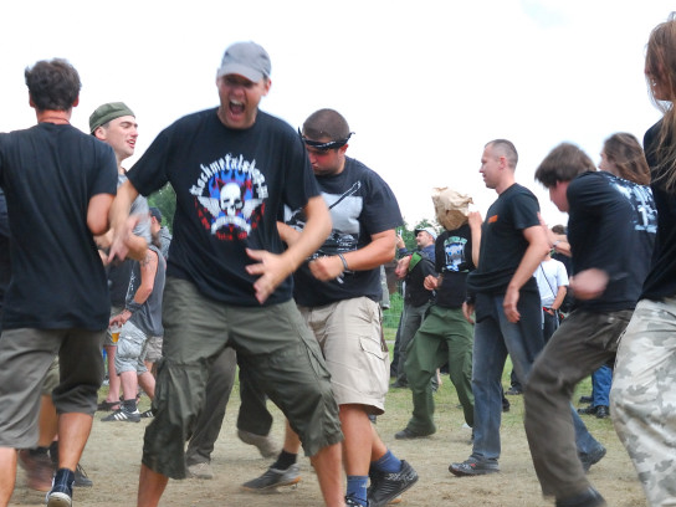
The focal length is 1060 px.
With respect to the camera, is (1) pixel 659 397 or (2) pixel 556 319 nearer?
(1) pixel 659 397

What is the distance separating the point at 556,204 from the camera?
21.6ft

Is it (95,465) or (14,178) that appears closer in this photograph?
(14,178)

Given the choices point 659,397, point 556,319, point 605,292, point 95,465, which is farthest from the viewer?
point 556,319

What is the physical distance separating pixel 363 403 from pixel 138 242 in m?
1.55

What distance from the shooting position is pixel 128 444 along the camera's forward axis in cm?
883

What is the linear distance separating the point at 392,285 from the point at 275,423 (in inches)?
695

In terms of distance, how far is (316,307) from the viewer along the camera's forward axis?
584cm

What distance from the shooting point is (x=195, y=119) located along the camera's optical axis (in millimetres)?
4729

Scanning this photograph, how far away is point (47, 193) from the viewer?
15.5ft

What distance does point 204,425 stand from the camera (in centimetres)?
701

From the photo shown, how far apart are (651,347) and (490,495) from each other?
7.62 ft

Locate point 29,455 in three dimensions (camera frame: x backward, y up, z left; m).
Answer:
(-6.24, -1.19, 1.82)

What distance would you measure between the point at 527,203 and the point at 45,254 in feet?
12.1

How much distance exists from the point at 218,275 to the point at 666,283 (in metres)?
1.94

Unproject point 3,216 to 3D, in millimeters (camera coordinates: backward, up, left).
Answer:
(-5921, 203, 1865)

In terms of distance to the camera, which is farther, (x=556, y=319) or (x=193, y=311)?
(x=556, y=319)

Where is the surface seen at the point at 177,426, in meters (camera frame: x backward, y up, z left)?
(-4.55, -0.75, 0.69)

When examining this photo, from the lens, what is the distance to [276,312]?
15.5 ft

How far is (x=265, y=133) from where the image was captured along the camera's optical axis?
4695mm

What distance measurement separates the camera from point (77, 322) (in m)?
4.69

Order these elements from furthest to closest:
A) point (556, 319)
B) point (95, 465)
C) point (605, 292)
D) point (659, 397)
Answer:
point (556, 319) > point (95, 465) > point (605, 292) > point (659, 397)

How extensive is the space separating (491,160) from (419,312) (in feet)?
17.6
